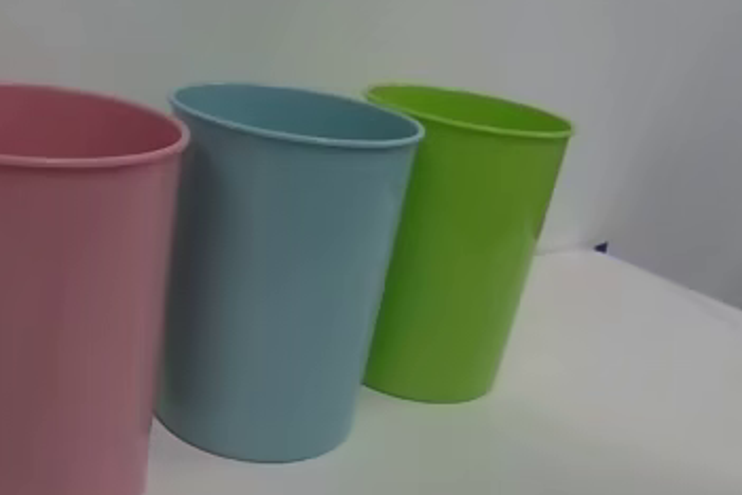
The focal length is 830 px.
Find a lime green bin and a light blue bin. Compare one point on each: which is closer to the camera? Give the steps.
Lime green bin: at (461, 240), depth ≈ 61.7 cm
Light blue bin: at (286, 265), depth ≈ 50.4 cm
Depths: 50.4 < 61.7
Closer to the camera: light blue bin
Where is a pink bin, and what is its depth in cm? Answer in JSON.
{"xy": [11, 305], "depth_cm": 39.0}
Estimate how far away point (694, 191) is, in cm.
121.5
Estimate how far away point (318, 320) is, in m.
0.528
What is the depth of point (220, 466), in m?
0.563
